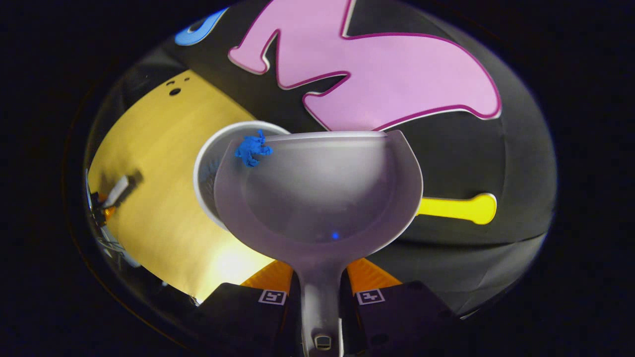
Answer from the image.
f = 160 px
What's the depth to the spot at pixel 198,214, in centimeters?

It's roughly 31.3 centimeters from the lens.

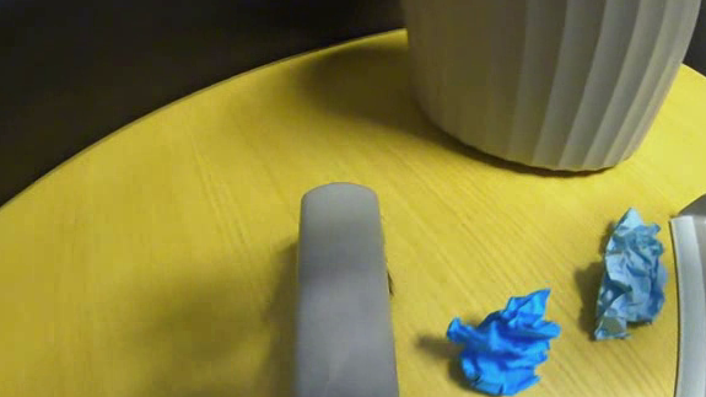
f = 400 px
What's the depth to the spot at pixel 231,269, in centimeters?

It's roughly 20.3 centimeters from the lens.

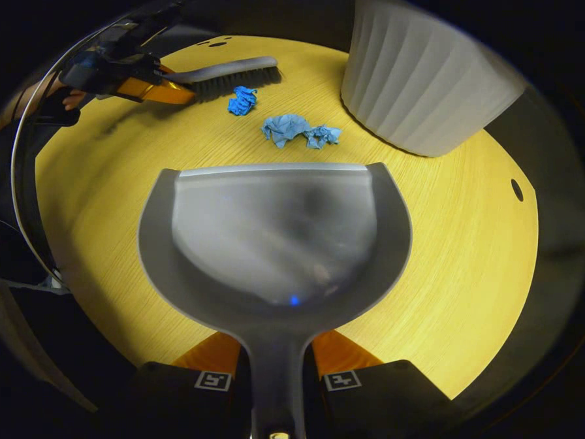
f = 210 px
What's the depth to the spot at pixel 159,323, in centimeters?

It's roughly 14.9 centimeters from the lens.

